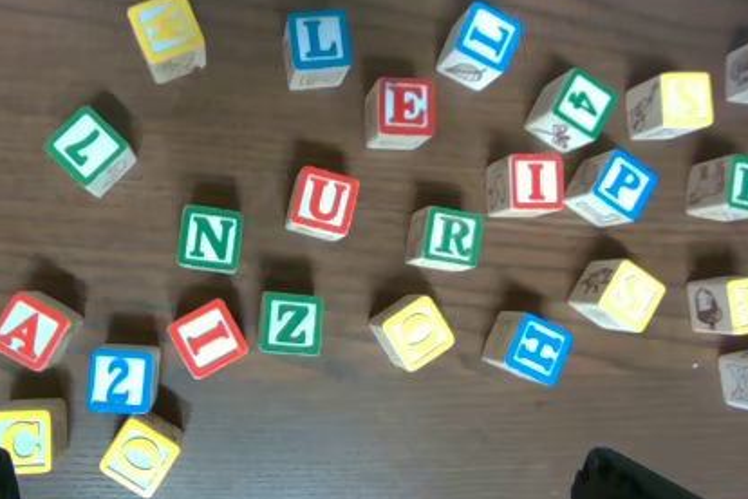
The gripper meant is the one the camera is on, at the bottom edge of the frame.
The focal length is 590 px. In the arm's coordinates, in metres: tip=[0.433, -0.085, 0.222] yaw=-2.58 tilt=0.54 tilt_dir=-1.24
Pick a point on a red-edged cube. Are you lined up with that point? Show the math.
Red-edged cube: pixel (205, 331)
Where the gripper would land: (232, 364)
Gap right in the image ≈ -0.015 m
Gap up in the image ≈ 0.019 m
Image right, in the arm's axes = (cos(yaw), sin(yaw)) = (cos(-2.58), sin(-2.58)) = (-0.846, -0.533)
Image up, in the arm's axes = (-sin(yaw), cos(yaw)) = (0.533, -0.846)
Move = gap right * image right + gap up * image up = -0.015 * (-0.846, -0.533) + 0.019 * (0.533, -0.846) = (0.023, -0.008) m
Goal = tip + move = (0.433, -0.085) + (0.023, -0.008) = (0.456, -0.093) m
Length of the move = sqrt(0.023^2 + (-0.008)^2) = 0.024 m
Lined up (within 0.02 m)? 0.024 >= 0.02, so no
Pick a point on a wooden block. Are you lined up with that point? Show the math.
Wooden block: pixel (477, 51)
Where the gripper would land: (232, 364)
Gap right in the image ≈ 0.124 m
Gap up in the image ≈ 0.168 m
Image right, in the arm's axes = (cos(yaw), sin(yaw)) = (cos(-2.58), sin(-2.58)) = (-0.846, -0.533)
Image up, in the arm's axes = (-sin(yaw), cos(yaw)) = (0.533, -0.846)
Move = gap right * image right + gap up * image up = 0.124 * (-0.846, -0.533) + 0.168 * (0.533, -0.846) = (-0.015, -0.208) m
Goal = tip + move = (0.433, -0.085) + (-0.015, -0.208) = (0.418, -0.293) m
Length of the move = sqrt((-0.015)^2 + (-0.208)^2) = 0.209 m
Lined up (within 0.02 m)? 0.209 >= 0.02, so no
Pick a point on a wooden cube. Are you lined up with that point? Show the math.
Wooden cube: pixel (409, 326)
Where the gripper would land: (232, 364)
Gap right in the image ≈ 0.088 m
Gap up in the image ≈ 0.022 m
Image right, in the arm's axes = (cos(yaw), sin(yaw)) = (cos(-2.58), sin(-2.58)) = (-0.846, -0.533)
Image up, in the arm's axes = (-sin(yaw), cos(yaw)) = (0.533, -0.846)
Move = gap right * image right + gap up * image up = 0.088 * (-0.846, -0.533) + 0.022 * (0.533, -0.846) = (-0.063, -0.066) m
Goal = tip + move = (0.433, -0.085) + (-0.063, -0.066) = (0.370, -0.151) m
Length of the move = sqrt((-0.063)^2 + (-0.066)^2) = 0.091 m
Lined up (within 0.02 m)? 0.091 >= 0.02, so no
